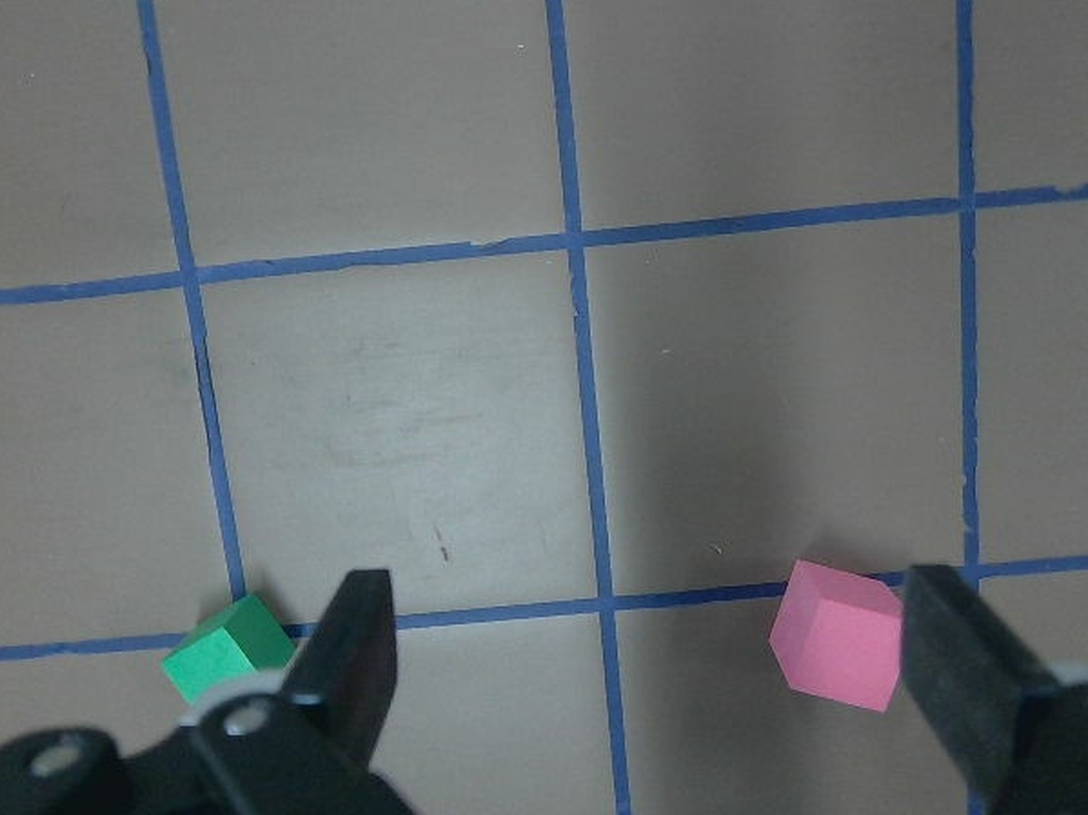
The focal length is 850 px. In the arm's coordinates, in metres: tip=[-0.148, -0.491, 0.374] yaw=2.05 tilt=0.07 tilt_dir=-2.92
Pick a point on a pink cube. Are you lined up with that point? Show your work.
Pink cube: at (840, 634)
Going straight down, the gripper lands at: (609, 353)
Offset right in the image ~ 0.130 m
Offset up in the image ~ -0.159 m
Image right, in the arm's axes = (cos(yaw), sin(yaw)) = (cos(2.05), sin(2.05)) = (-0.461, 0.887)
Image up, in the arm's axes = (-sin(yaw), cos(yaw)) = (-0.887, -0.461)
Move = offset right * image right + offset up * image up = 0.130 * (-0.461, 0.887) + (-0.159) * (-0.887, -0.461) = (0.081, 0.189) m
Goal = tip + move = (-0.148, -0.491) + (0.081, 0.189) = (-0.067, -0.302) m
Length of the move = sqrt(0.081**2 + 0.189**2) = 0.206 m
Lined up (within 0.02 m)? 0.206 >= 0.02, so no
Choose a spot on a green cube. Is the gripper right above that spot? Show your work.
Green cube: at (226, 650)
Going straight down, the gripper lands at: (609, 353)
Offset right in the image ~ -0.233 m
Offset up in the image ~ -0.172 m
Image right, in the arm's axes = (cos(yaw), sin(yaw)) = (cos(2.05), sin(2.05)) = (-0.461, 0.887)
Image up, in the arm's axes = (-sin(yaw), cos(yaw)) = (-0.887, -0.461)
Move = offset right * image right + offset up * image up = -0.233 * (-0.461, 0.887) + (-0.172) * (-0.887, -0.461) = (0.260, -0.127) m
Goal = tip + move = (-0.148, -0.491) + (0.260, -0.127) = (0.112, -0.618) m
Length of the move = sqrt(0.260**2 + (-0.127)**2) = 0.289 m
Lined up (within 0.02 m)? 0.289 >= 0.02, so no
